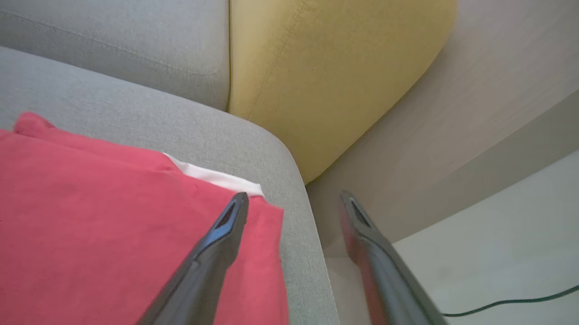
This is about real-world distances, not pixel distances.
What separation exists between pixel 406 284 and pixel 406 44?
426mm

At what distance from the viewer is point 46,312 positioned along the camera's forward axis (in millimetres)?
98

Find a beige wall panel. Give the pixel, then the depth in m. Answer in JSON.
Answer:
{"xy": [429, 135], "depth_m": 0.419}

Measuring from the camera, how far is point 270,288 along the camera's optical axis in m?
0.178

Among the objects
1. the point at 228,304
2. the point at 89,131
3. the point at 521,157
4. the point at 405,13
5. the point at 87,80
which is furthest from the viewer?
the point at 521,157

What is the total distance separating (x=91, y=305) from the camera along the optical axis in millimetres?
108

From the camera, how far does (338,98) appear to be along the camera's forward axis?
0.425 meters

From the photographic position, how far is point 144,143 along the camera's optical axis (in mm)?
227

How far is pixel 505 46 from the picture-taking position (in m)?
0.333

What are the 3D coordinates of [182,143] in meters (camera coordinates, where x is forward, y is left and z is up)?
(0.256, 0.125, 0.043)

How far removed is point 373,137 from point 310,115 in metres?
0.170

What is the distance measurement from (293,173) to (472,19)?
423 millimetres

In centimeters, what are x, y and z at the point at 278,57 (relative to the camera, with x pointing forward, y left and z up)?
(36.3, 1.9, 20.3)

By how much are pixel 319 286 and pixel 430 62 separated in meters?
0.432

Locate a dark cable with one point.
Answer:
(524, 300)

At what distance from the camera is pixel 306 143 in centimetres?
51.2

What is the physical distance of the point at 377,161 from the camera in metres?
0.503

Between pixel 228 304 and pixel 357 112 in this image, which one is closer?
pixel 228 304

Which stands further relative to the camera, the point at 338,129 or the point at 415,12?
the point at 338,129
